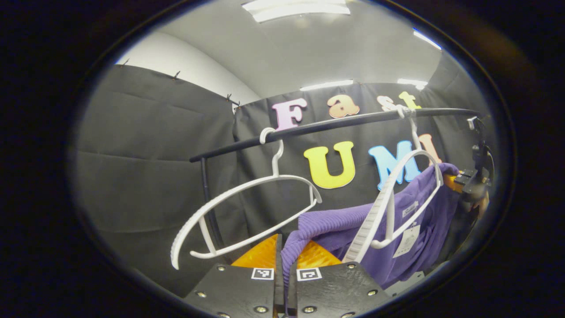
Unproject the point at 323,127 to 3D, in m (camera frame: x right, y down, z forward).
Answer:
(0.072, -0.065, 0.231)

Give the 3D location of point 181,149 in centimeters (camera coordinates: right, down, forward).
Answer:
(-66.6, -8.7, 76.2)

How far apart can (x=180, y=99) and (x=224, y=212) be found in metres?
1.066

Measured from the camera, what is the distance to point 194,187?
2.512 ft

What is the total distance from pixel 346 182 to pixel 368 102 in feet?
2.750

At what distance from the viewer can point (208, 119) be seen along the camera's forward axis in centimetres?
106.5

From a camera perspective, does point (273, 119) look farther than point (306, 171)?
Yes

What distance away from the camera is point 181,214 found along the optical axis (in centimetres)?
61.6

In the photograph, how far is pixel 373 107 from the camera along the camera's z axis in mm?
964

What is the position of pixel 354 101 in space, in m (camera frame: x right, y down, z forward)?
(0.646, -0.608, 1.041)

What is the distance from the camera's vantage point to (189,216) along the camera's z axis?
656 mm

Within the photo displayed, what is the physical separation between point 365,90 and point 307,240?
4.855 feet

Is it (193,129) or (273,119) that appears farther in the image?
(273,119)

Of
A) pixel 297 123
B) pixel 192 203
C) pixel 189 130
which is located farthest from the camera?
pixel 297 123

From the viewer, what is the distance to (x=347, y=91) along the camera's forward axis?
108.6cm

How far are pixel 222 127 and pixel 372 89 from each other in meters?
1.515

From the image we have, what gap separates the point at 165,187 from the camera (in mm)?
584

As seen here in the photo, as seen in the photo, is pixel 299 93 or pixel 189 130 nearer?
pixel 189 130

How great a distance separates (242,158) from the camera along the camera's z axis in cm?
118.2

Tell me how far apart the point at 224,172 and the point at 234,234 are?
1.791 feet

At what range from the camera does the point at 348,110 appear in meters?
1.033

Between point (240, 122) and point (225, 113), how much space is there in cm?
19.5

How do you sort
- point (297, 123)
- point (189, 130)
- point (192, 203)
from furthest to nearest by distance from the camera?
point (297, 123) > point (189, 130) > point (192, 203)
